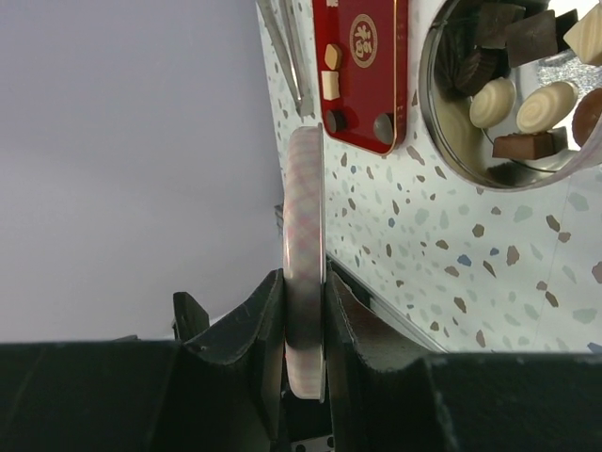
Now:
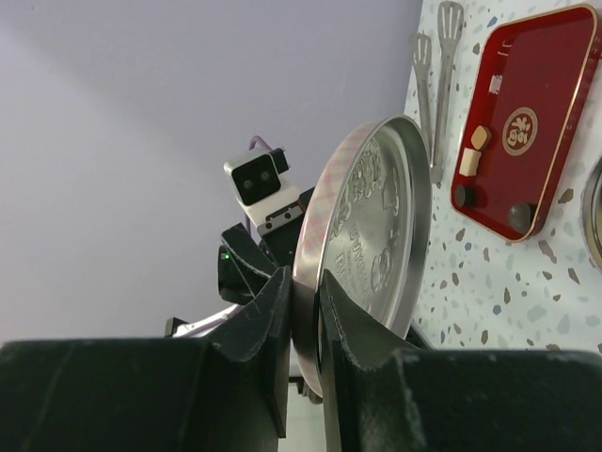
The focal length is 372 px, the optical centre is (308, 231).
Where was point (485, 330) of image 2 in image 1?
[388, 244]
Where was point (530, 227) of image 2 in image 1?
[393, 137]
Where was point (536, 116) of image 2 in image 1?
[372, 21]
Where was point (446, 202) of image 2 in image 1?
[324, 131]
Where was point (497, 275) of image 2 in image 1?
[382, 190]
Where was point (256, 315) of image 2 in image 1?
on the gripper
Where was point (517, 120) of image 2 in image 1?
[358, 29]
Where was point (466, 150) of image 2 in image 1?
[323, 73]
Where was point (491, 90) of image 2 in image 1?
[329, 4]
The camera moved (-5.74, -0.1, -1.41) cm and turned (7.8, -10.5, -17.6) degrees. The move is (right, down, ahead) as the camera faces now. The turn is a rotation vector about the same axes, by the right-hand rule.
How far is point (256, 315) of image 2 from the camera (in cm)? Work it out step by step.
Match in image 1: it moves with the camera, so can't triangulate
Depth ~ 9.3 cm
